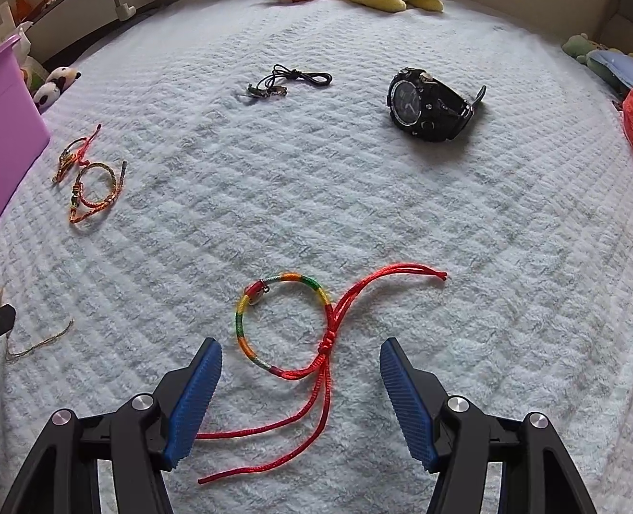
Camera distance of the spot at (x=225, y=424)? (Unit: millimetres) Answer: 113 millimetres
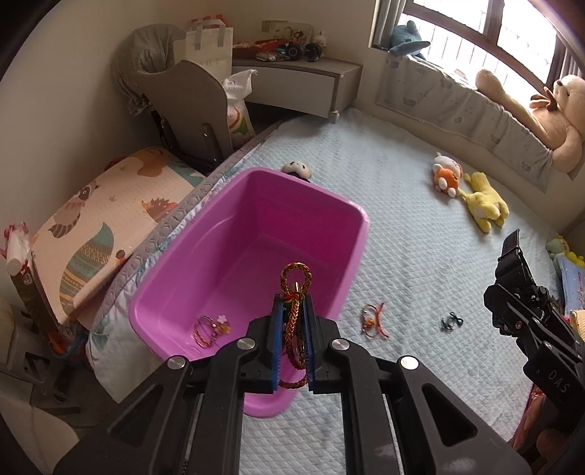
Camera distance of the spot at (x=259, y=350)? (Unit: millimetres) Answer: 73 millimetres
